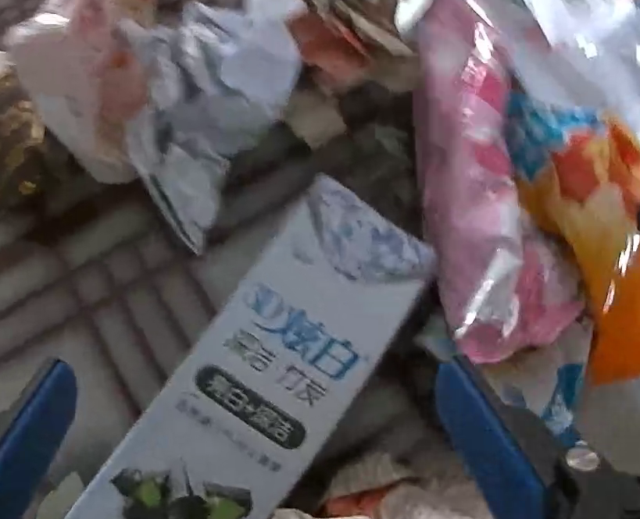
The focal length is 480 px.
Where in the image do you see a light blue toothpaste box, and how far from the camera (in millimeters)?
[254, 387], 135 millimeters

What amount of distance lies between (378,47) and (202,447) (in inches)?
6.14

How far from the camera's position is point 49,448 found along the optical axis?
88 millimetres

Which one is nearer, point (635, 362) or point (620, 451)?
point (635, 362)

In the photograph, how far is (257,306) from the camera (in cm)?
14.2

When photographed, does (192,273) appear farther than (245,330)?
Yes

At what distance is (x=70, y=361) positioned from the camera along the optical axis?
0.529 feet

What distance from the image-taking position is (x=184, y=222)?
16.2 centimetres

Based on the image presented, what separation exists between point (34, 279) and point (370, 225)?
0.131 metres

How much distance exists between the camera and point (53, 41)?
11.2 cm

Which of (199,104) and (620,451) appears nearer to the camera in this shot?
(199,104)

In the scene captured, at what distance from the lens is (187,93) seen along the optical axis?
13.9 centimetres

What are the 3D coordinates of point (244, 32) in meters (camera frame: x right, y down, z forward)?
(-0.023, -0.074, 0.144)

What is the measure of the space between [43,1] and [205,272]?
0.186m

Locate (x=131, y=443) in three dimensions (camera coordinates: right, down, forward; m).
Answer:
(-0.053, 0.054, 0.124)

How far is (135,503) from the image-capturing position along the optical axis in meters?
0.119

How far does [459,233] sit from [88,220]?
14.1 cm

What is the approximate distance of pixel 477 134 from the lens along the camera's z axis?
0.162 meters
